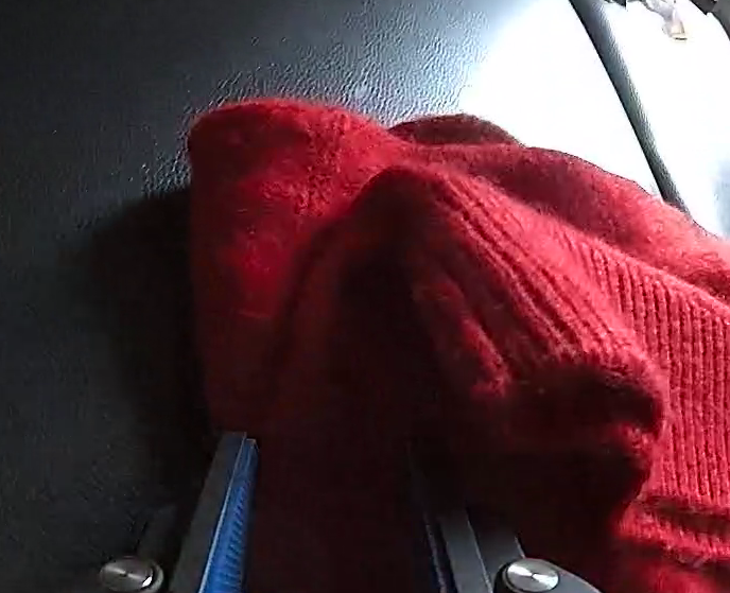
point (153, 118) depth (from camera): 18.1cm
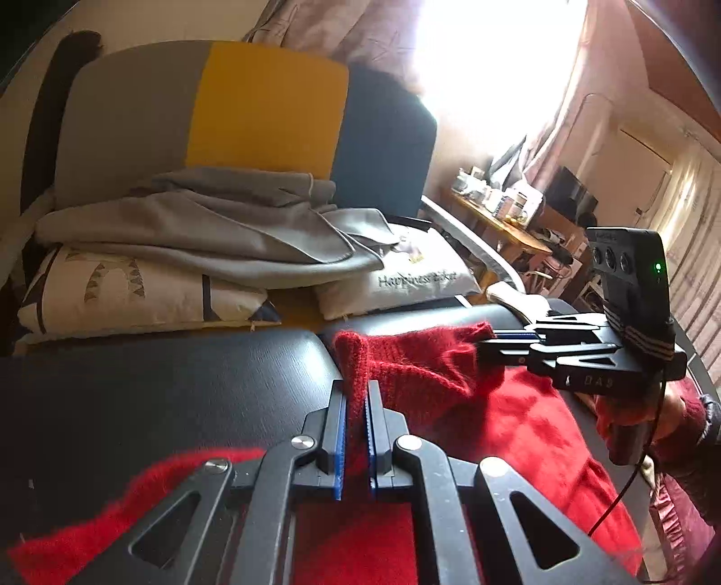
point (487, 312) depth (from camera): 43.8cm
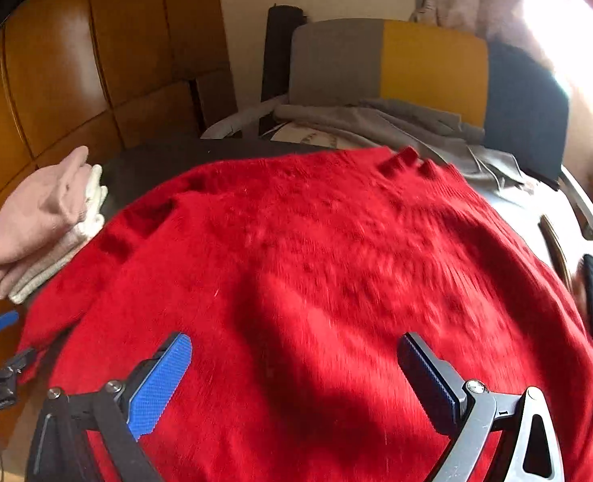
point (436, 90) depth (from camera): 62.6cm
